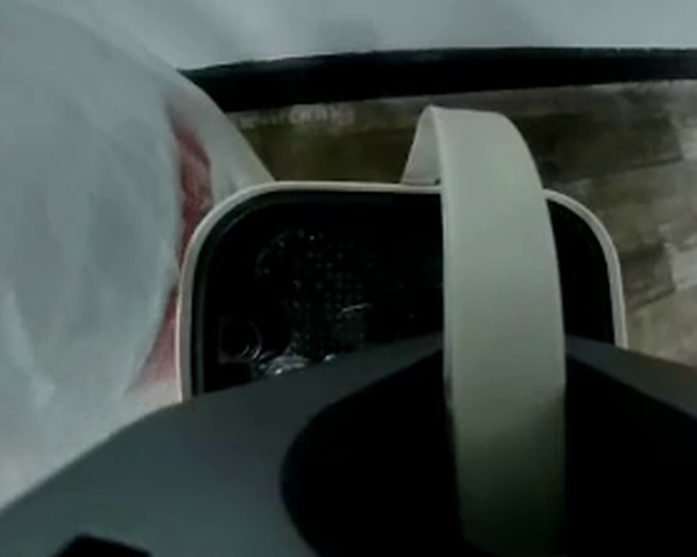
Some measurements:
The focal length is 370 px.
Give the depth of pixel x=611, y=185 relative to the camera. Approx. 42.8 centimeters.
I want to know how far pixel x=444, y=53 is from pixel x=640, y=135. Approx. 34.0 centimeters.
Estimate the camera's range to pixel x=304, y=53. Approx. 37.4 centimeters.
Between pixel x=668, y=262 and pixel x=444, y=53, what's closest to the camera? Pixel x=444, y=53.
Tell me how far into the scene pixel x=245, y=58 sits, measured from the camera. Approx. 38.0 centimeters.
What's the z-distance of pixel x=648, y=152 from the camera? Approx. 41.8 centimeters.
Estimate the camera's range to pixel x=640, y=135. Approx. 41.5 centimeters.
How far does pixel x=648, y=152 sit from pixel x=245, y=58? Approx. 57.2 centimeters.
